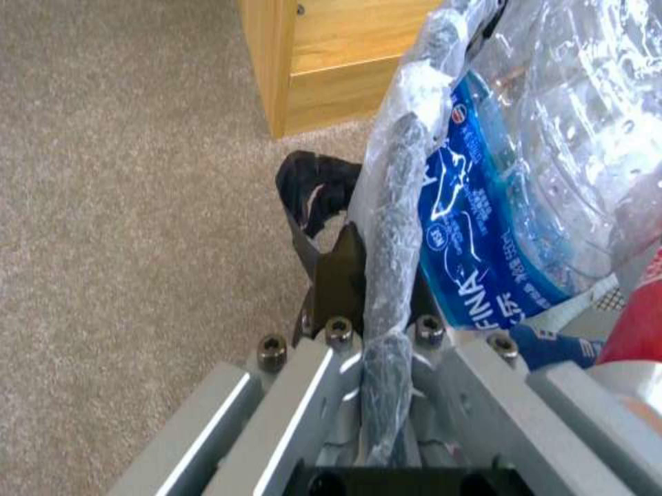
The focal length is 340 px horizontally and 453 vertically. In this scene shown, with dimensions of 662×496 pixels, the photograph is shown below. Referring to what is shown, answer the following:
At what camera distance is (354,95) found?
45.1 centimetres

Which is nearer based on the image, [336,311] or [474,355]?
[474,355]

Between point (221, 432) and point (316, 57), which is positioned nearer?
point (221, 432)

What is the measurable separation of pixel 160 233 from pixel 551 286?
38.6 centimetres

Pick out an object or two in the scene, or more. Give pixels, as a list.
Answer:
- clear bottle (552, 173)

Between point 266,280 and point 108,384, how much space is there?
0.181 meters

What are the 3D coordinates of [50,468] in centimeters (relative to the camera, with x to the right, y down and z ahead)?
(-26.5, 15.6, 31.6)

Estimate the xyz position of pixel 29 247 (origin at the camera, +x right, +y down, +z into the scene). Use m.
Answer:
(-0.326, -0.002, 0.362)

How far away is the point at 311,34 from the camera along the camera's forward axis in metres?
0.452

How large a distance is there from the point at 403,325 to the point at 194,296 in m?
0.333

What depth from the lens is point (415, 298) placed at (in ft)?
0.368

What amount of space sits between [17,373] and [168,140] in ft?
0.797

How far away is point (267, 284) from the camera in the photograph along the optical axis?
405 millimetres

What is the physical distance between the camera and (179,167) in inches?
16.59

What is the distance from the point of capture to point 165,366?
14.13 inches

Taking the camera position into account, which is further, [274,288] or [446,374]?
[274,288]

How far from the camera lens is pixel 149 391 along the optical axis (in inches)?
13.77

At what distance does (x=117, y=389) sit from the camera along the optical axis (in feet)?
1.129
